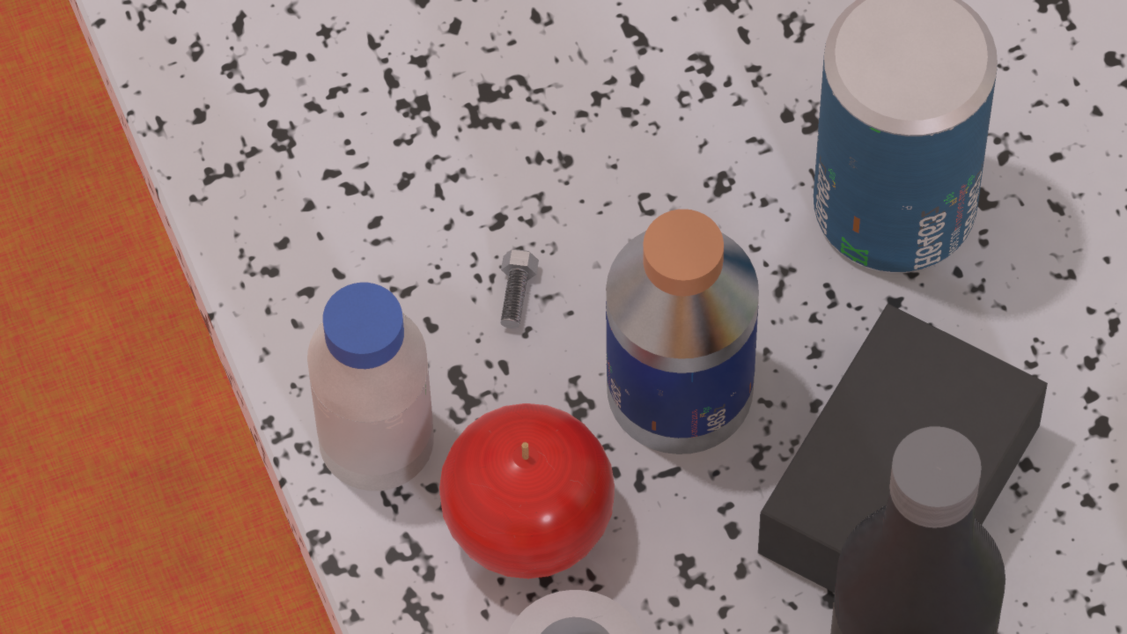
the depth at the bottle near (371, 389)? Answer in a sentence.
Measured from the camera, the bottle near (371, 389) is 1.75 meters away.

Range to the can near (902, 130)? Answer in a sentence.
The z-distance from the camera to the can near (902, 130) is 1.76 meters.

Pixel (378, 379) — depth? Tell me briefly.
The camera sees pixel (378, 379) at a depth of 1.75 meters.

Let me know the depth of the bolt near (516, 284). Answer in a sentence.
The distance between the camera and the bolt near (516, 284) comes out to 1.85 meters.

